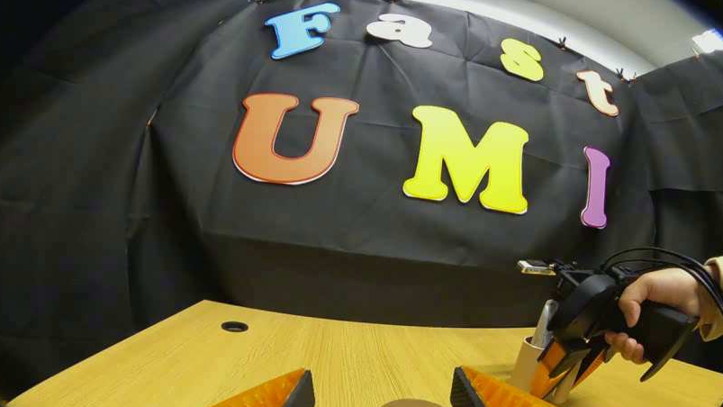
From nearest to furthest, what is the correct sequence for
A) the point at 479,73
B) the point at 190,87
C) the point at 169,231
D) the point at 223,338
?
the point at 223,338, the point at 169,231, the point at 190,87, the point at 479,73

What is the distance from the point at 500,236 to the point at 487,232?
40 mm

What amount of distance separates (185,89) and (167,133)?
0.166 m

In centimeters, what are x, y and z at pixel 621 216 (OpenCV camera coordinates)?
(86.7, -0.9, 68.2)

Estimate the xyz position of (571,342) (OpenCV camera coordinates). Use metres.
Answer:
(0.215, 0.150, 0.203)

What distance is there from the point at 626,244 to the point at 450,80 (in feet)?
2.741

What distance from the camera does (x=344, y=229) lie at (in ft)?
2.060

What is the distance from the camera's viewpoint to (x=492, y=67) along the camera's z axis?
0.811m

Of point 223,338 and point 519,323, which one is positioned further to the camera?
point 519,323

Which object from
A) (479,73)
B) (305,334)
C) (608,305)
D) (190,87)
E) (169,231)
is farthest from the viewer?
(479,73)

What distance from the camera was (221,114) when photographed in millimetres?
657

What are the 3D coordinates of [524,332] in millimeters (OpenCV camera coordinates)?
(412, 353, 571)

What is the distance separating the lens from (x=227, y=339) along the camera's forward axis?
0.387 metres

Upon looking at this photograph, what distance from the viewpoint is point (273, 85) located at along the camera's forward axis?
70.6cm

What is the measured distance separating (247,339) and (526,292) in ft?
2.244

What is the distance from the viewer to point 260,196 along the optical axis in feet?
2.040

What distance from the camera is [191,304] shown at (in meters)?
0.570

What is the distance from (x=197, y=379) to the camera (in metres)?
0.246

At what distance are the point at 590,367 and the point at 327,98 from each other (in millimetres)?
814

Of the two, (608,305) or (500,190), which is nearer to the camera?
(608,305)

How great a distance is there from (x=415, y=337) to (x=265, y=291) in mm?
348

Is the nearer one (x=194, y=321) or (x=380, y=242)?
(x=194, y=321)

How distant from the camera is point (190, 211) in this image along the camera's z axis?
1.925 feet
